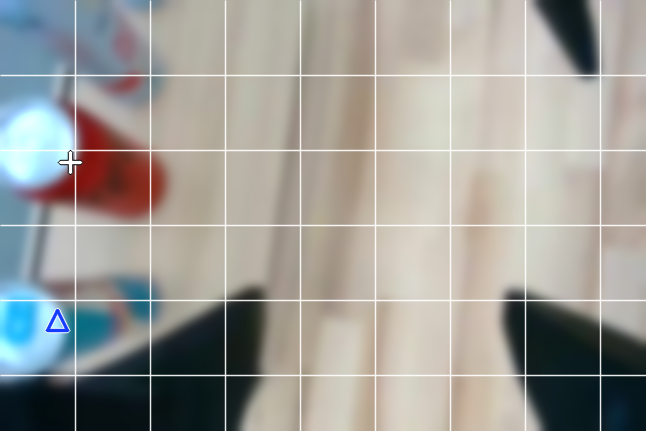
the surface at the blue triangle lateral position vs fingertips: Left: 18 cm
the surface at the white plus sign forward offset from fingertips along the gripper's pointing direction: 15 cm
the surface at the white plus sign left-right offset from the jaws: Left: 18 cm
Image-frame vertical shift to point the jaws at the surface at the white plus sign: Up
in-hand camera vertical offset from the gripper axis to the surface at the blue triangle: Down: 7 cm
